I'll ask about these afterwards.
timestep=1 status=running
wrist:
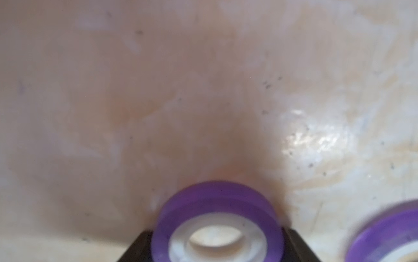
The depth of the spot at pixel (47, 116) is 68 mm.
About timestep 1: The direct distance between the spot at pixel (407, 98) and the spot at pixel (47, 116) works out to 110 mm.
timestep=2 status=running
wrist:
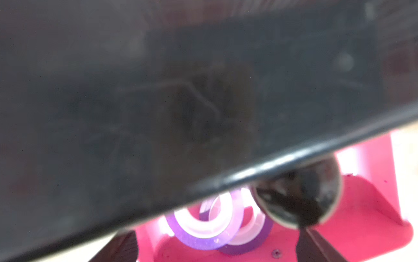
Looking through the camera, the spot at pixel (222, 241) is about 145 mm away.
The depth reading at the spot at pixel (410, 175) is 222 mm.
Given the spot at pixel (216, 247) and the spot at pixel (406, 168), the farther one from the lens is the spot at pixel (406, 168).
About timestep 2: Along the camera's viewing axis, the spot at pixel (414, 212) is 227 mm out.
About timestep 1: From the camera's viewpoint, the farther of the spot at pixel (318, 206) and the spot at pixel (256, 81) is the spot at pixel (318, 206).
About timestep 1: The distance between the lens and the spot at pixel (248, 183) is 81 mm.
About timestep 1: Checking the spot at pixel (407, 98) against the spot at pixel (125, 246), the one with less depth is the spot at pixel (407, 98).
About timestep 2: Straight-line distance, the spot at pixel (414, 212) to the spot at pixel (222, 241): 223 mm.
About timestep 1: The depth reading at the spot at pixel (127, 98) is 65 mm.
